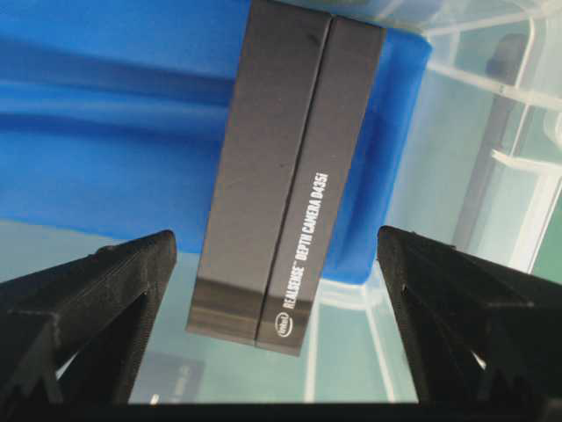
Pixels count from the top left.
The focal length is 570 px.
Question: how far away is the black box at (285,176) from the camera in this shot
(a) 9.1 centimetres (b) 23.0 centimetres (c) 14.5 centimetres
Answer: (b) 23.0 centimetres

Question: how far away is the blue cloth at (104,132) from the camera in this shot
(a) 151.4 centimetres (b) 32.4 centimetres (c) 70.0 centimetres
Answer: (b) 32.4 centimetres

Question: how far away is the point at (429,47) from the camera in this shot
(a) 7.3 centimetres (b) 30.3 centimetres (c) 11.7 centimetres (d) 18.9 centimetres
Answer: (b) 30.3 centimetres

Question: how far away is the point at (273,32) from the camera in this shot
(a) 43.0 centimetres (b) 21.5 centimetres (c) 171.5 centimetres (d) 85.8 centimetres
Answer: (b) 21.5 centimetres

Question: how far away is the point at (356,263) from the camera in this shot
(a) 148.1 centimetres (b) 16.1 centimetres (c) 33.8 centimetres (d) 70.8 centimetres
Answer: (c) 33.8 centimetres

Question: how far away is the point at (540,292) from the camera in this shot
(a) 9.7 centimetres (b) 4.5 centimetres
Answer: (a) 9.7 centimetres

